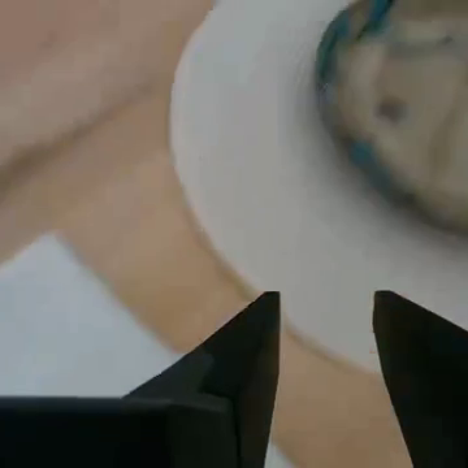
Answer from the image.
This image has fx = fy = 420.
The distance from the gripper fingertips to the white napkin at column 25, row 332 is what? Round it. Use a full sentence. The gap between the jaw tips and the white napkin at column 25, row 332 is about 18 centimeters.
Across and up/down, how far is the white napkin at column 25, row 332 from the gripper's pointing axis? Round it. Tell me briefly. Shift 14 centimeters to the left and 6 centimeters down.
